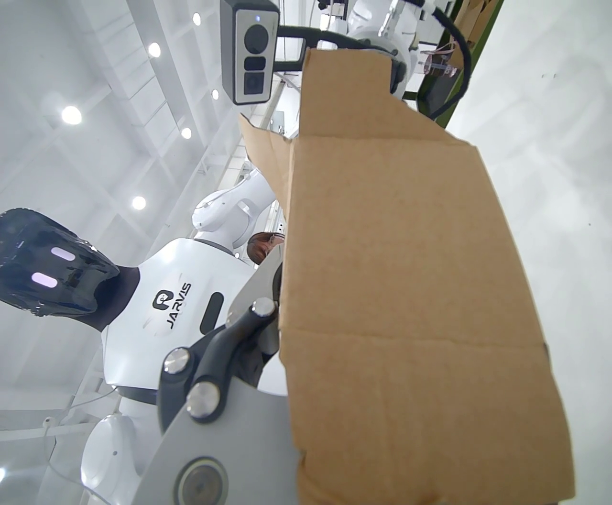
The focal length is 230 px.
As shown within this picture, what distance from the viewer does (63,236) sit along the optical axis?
1.258ft

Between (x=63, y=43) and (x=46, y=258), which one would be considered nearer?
(x=46, y=258)

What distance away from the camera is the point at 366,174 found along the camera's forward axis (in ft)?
0.273

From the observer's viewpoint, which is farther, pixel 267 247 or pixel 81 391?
pixel 81 391

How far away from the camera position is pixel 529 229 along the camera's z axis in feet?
0.908

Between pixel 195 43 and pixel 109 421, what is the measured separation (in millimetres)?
6373

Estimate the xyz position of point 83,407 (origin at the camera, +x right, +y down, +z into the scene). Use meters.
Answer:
(-3.944, 3.105, 3.840)

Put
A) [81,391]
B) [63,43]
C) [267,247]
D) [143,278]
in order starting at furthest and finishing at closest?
[81,391], [63,43], [267,247], [143,278]

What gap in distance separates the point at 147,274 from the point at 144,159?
196.05 inches

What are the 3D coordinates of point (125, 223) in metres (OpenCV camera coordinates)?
(-3.119, -0.338, 4.060)

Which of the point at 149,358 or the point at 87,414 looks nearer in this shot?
the point at 149,358

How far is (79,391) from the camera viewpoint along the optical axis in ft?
12.223

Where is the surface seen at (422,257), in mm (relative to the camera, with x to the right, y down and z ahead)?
(38, 5, 67)

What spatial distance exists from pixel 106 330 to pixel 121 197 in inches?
183.56

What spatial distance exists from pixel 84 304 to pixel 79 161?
14.492 feet

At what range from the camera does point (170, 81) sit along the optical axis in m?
4.258

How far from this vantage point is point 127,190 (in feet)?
13.244

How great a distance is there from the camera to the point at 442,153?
8.6 cm

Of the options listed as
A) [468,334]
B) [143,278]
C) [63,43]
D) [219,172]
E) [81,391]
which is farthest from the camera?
[219,172]

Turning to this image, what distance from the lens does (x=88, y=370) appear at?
3.815 metres

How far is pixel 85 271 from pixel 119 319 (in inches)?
4.87

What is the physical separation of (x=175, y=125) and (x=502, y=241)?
584.2 cm

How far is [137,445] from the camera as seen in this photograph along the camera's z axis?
1.024 feet
